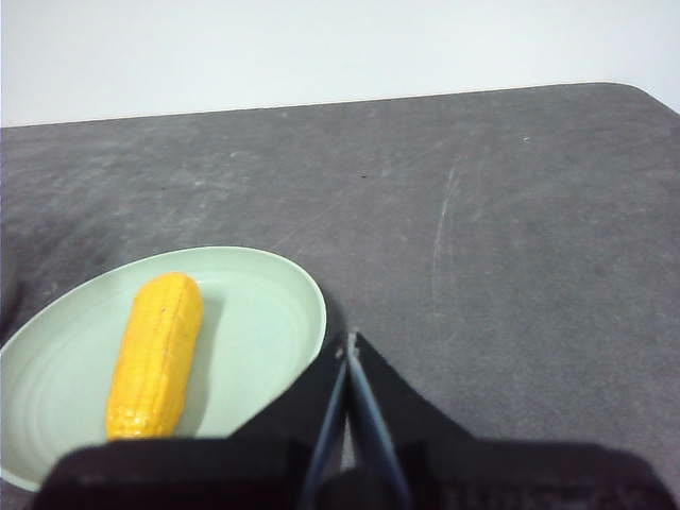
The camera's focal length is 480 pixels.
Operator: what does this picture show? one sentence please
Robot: a yellow corn cob, probably a toy, sits on a pale green plate on a dark grey surface, with a dark gripper at the bottom of the view.
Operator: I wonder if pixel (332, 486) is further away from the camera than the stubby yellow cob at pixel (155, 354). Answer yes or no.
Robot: no
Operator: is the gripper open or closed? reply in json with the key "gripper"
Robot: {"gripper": "closed"}
